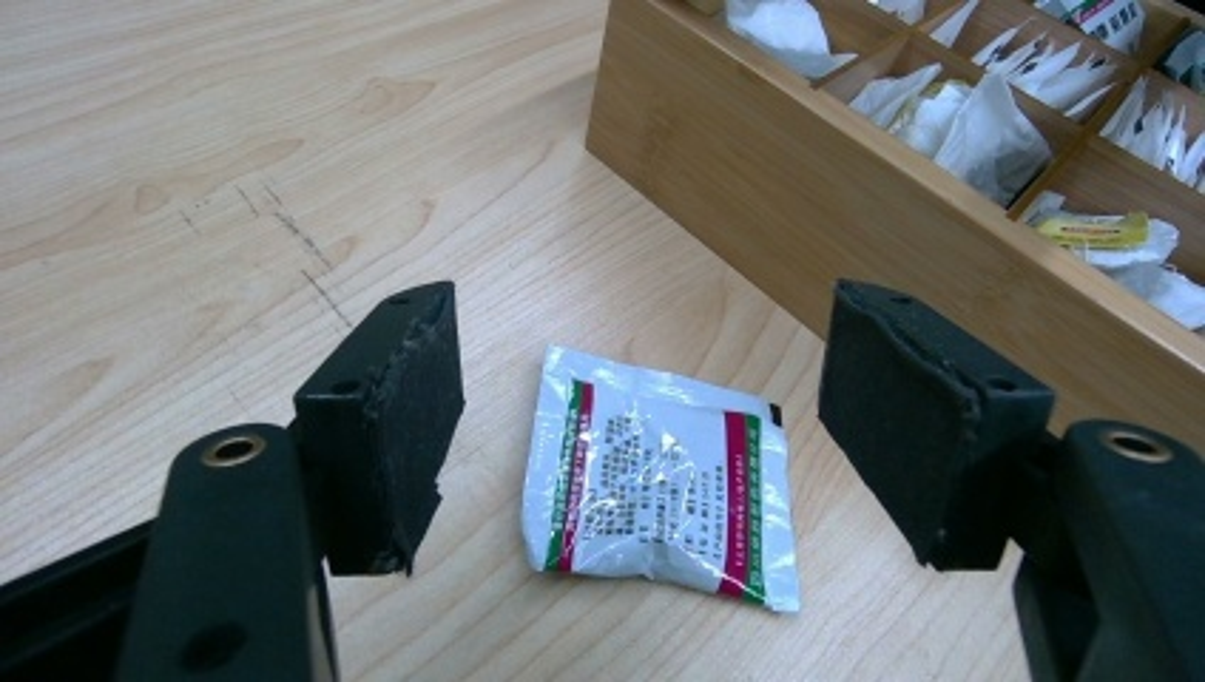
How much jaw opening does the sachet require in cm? 7.9
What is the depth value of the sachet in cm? 17.9
